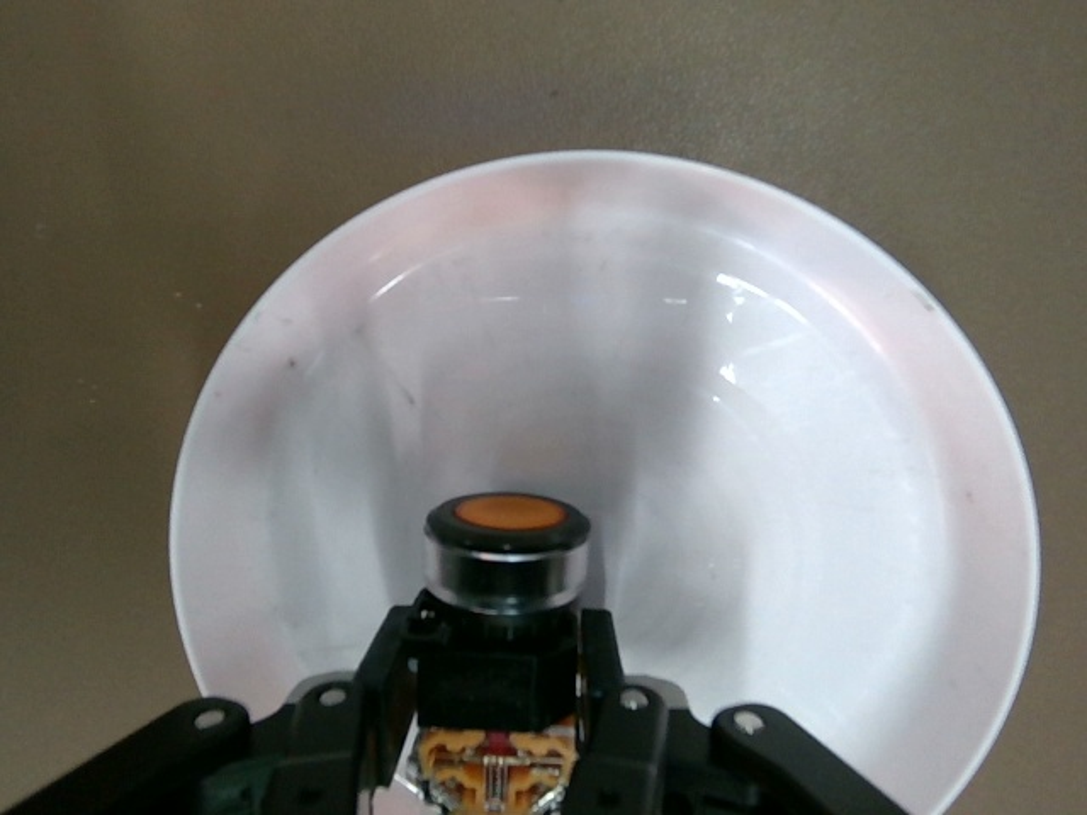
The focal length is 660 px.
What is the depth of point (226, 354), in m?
0.137
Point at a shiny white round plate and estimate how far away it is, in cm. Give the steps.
Location: (647, 340)
Opposite edges: (200, 397), (1035, 521)
Span in pixels = √((1035 − 200)² + (521 − 397)²) = 844 px
True span ≈ 17.4 cm
Distance = focal length × true span ÷ span in pixels = 660 × 17.4 ÷ 844 = 13.6 cm
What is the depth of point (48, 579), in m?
0.172
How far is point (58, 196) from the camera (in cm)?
15.0
